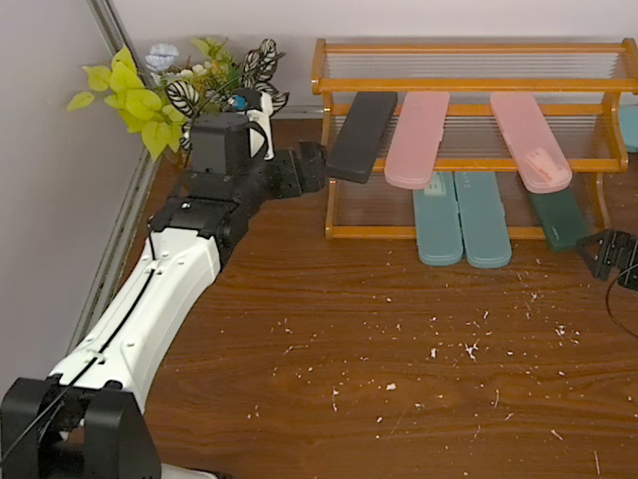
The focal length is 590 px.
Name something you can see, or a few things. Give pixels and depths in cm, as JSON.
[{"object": "orange wooden shelf rack", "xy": [526, 137], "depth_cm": 96.0}]
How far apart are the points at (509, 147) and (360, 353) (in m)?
0.400
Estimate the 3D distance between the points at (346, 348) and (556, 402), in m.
0.323
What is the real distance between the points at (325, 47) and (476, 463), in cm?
64.5
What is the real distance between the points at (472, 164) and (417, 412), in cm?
38.1
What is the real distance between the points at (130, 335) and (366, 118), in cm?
57.3
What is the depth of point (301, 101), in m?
0.959
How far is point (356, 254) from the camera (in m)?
1.022
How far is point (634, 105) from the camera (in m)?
1.260
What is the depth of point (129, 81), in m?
0.947
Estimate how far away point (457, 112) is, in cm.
101.3
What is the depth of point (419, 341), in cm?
92.4
